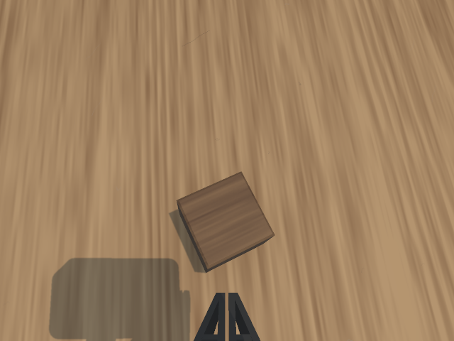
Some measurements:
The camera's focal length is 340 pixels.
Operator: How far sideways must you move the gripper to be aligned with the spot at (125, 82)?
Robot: left 7 centimetres
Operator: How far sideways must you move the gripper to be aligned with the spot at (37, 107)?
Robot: left 13 centimetres
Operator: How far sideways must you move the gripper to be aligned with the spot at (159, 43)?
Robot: left 5 centimetres
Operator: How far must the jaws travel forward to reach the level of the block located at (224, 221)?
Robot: 7 centimetres
